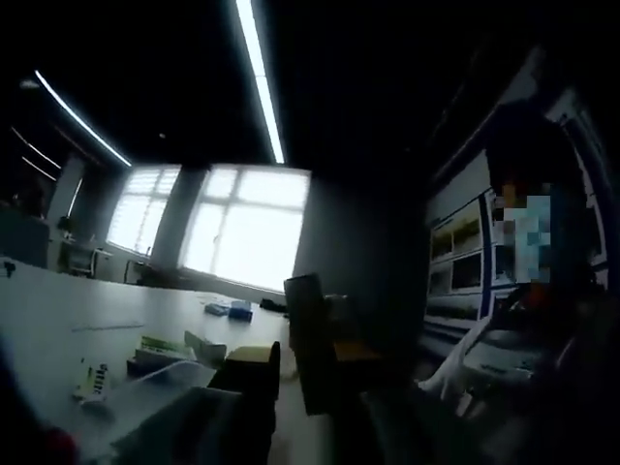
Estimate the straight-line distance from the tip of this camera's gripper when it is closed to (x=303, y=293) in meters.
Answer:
0.027

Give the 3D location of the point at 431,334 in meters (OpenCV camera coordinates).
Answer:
(1.219, 0.869, 1.613)

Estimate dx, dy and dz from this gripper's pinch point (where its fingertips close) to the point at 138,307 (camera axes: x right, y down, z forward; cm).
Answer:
(-68.5, 19.8, 46.9)

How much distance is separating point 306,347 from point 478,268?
1686 millimetres

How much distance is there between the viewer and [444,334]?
55.81 inches

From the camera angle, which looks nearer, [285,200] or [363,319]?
[363,319]

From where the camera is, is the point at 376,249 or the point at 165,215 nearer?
the point at 376,249

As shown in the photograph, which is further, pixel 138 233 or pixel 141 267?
pixel 138 233

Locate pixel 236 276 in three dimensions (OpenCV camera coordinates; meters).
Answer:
(-0.916, 0.394, 2.537)

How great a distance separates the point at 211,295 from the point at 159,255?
173.5 centimetres

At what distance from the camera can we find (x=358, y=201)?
260.3 cm

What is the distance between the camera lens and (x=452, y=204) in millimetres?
1635

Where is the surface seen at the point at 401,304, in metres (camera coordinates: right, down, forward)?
(1.126, 0.700, 2.209)

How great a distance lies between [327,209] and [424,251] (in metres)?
1.325

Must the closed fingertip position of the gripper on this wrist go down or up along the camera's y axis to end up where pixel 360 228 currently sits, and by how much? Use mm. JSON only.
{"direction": "up", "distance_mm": 277}

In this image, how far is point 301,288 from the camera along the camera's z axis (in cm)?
14.5

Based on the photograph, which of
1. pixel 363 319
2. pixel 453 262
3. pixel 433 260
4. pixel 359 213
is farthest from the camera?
pixel 359 213

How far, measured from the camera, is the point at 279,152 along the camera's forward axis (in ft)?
7.579

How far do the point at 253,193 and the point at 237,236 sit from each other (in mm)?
670

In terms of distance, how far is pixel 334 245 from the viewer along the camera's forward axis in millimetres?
2493

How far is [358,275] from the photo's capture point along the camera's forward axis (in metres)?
2.370

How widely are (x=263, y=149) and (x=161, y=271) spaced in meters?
2.424

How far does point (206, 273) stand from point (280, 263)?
3.406ft

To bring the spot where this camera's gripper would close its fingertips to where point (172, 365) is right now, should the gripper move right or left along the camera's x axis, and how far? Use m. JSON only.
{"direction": "left", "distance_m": 0.196}

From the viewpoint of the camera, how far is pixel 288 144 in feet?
8.966

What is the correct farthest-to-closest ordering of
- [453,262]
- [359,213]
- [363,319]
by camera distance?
[359,213] > [363,319] > [453,262]

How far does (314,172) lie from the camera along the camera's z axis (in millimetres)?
2778
